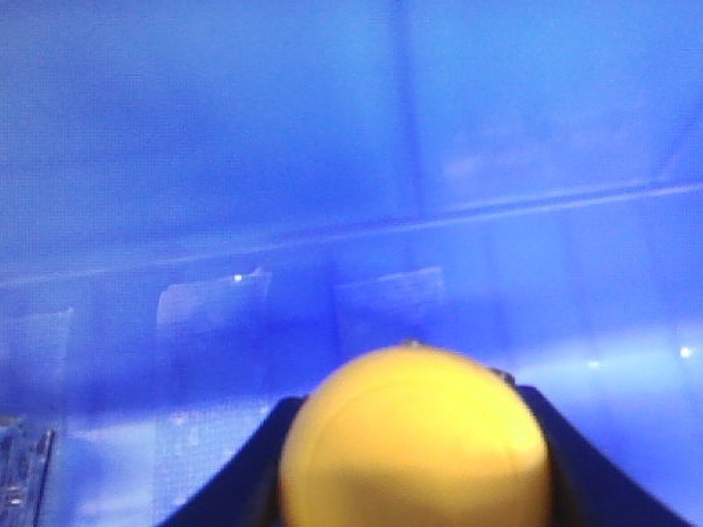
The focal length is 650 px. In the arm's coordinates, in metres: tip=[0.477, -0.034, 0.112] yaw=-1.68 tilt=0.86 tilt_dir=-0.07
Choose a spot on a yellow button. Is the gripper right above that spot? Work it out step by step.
Yellow button: pixel (417, 473)
Going straight down, the gripper lands at: (413, 445)
Error right in the image ≈ 0.001 m
Error up in the image ≈ -0.010 m
Image right, in the arm's axes = (cos(yaw), sin(yaw)) = (cos(-1.68), sin(-1.68)) = (-0.109, -0.994)
Image up, in the arm's axes = (-sin(yaw), cos(yaw)) = (0.994, -0.109)
Move = error right · image right + error up · image up = 0.001 · (-0.109, -0.994) + (-0.010) · (0.994, -0.109) = (-0.010, 0.000) m
Target = tip + move = (0.477, -0.034) + (-0.010, 0.000) = (0.467, -0.034) m
Distance to move = √((-0.010)² + 0.000²) = 0.010 m
Lined up (within 0.02 m)? 0.010 < 0.02, so yes
